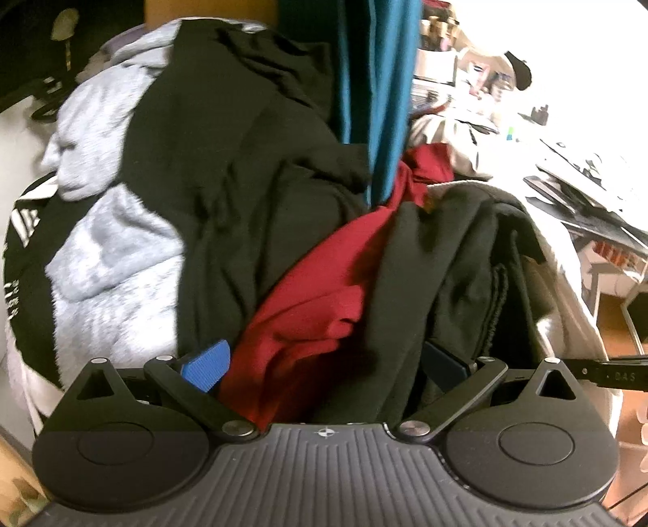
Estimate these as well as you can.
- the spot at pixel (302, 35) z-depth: 11 inches
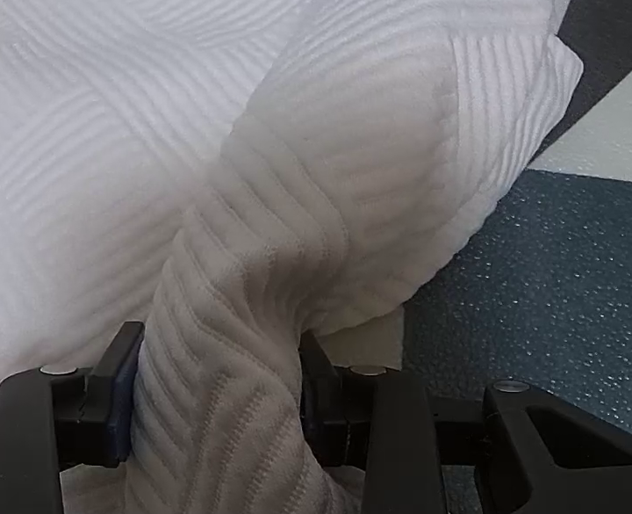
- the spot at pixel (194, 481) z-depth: 4 inches
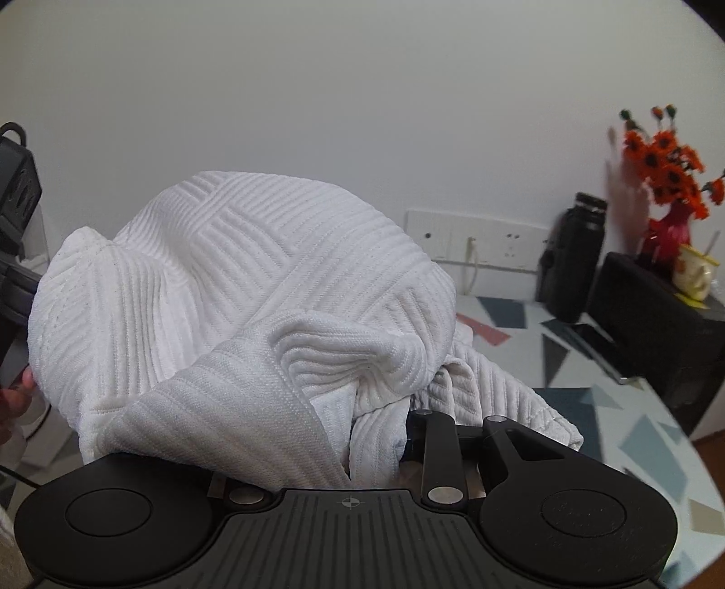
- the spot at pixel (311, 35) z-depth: 17 inches
